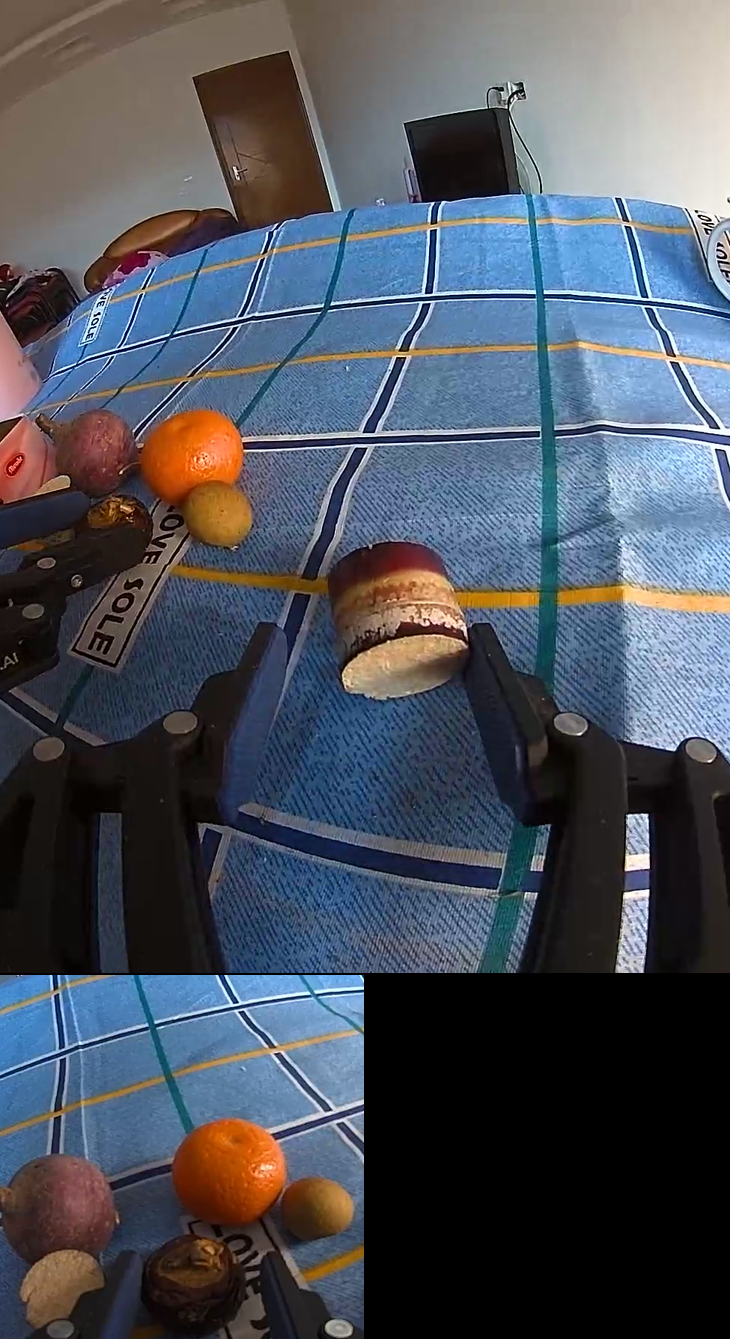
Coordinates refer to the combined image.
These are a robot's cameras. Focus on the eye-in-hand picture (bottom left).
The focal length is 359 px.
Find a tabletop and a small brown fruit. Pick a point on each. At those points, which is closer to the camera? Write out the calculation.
Tabletop: at (329, 1052), depth ~ 23.4 cm
Small brown fruit: at (317, 1208), depth ~ 13.1 cm
Depths: 13.1 < 23.4
Answer: small brown fruit
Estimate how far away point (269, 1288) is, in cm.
10.1
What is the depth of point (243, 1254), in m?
0.141
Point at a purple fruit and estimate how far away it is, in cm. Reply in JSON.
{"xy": [62, 1207], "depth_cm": 12.2}
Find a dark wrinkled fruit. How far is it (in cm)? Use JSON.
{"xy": [194, 1284], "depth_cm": 11.4}
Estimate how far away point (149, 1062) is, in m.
0.250
